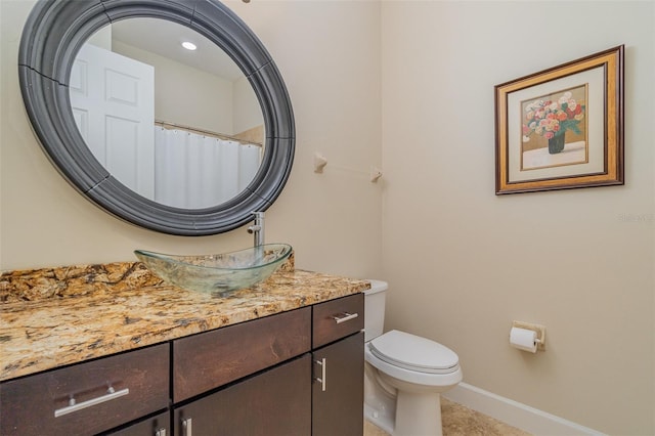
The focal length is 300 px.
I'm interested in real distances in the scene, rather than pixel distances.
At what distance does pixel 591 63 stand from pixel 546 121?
28 cm

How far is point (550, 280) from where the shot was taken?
150cm

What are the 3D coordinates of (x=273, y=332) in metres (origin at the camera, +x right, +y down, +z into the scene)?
(-0.15, 0.32, 0.83)

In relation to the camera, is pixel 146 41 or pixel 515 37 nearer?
pixel 146 41

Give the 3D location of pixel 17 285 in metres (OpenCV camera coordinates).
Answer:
(-0.87, 0.19, 0.83)

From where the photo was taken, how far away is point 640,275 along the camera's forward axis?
1.29 m

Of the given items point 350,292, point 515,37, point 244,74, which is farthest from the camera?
point 515,37

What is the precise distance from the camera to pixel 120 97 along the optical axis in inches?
40.6

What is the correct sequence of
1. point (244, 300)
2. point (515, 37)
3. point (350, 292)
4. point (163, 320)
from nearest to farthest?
1. point (163, 320)
2. point (244, 300)
3. point (350, 292)
4. point (515, 37)

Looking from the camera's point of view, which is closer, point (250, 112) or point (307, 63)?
point (250, 112)

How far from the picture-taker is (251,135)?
1.41m

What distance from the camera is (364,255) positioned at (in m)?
2.02

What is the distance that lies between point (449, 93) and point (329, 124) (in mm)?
794

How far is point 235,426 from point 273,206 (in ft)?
3.08

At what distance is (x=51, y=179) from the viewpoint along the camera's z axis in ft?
2.98

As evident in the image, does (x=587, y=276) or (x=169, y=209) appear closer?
(x=169, y=209)

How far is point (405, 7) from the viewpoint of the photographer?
206 centimetres

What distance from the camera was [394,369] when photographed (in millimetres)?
1396

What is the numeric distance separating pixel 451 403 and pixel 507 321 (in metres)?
0.62

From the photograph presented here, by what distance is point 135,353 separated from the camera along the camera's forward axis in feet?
1.95

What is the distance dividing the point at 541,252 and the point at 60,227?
204 cm

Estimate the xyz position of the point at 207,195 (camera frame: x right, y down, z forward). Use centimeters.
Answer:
(-51, -9, 124)

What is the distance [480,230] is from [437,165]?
488mm
